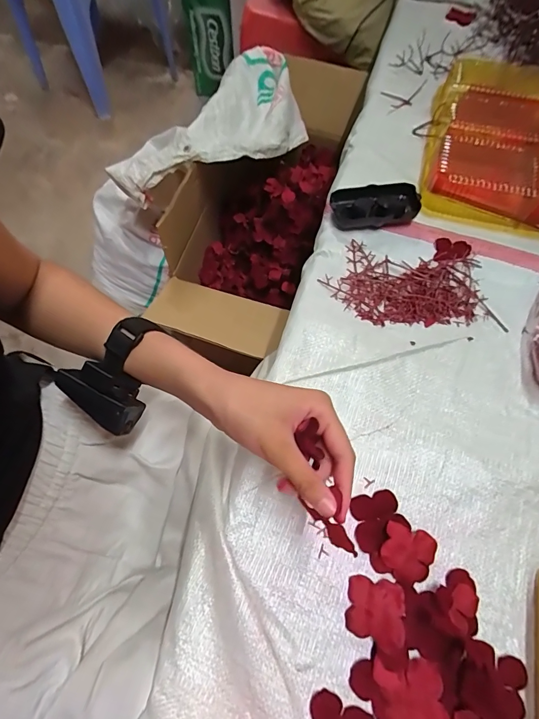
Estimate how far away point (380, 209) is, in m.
0.48
